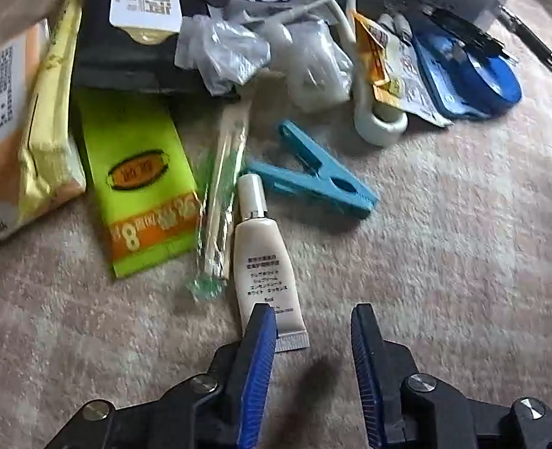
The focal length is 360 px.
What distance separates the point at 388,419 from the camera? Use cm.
6.6 centimetres
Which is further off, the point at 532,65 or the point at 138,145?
the point at 532,65
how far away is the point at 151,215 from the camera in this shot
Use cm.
13.8 centimetres
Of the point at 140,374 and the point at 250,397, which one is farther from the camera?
the point at 140,374
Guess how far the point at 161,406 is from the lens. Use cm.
6.6 centimetres
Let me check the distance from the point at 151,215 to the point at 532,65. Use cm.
28.0 centimetres
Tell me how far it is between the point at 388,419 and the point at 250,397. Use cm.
3.1 centimetres
